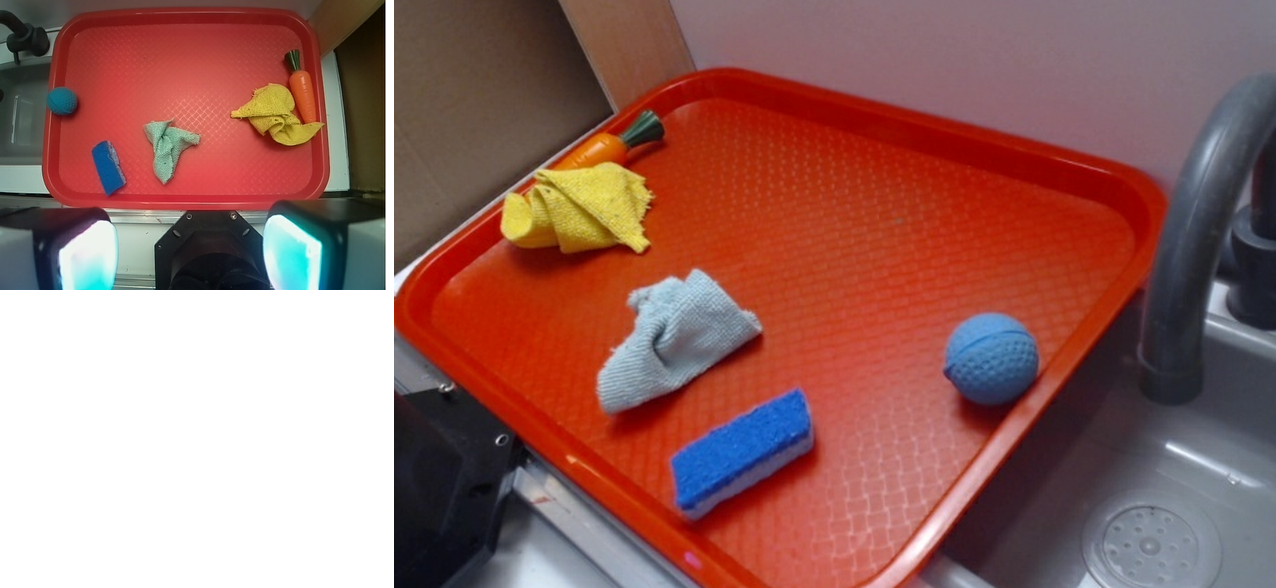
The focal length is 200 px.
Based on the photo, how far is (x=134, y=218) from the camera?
30.1cm

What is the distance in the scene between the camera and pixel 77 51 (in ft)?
1.081

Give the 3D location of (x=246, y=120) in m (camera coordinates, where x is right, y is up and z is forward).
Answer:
(0.098, 0.042, 0.308)

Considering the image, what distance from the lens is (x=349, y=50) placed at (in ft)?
0.951

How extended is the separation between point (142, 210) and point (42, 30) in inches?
14.25

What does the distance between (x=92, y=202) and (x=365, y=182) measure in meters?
0.411

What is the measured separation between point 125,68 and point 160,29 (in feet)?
0.296

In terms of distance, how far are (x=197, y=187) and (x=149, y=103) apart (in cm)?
15.2

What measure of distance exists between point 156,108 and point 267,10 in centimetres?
24.2

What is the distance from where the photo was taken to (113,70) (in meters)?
0.323

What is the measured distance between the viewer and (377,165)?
0.833 ft

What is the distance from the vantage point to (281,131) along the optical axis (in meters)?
0.288

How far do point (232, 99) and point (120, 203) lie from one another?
0.230 meters

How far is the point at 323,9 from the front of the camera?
0.283 meters

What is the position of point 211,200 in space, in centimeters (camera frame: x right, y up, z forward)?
(4.0, -7.5, 28.6)

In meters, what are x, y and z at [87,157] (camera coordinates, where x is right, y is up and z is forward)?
(-0.152, -0.016, 0.310)

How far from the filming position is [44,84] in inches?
13.26

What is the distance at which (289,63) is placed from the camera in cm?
30.8
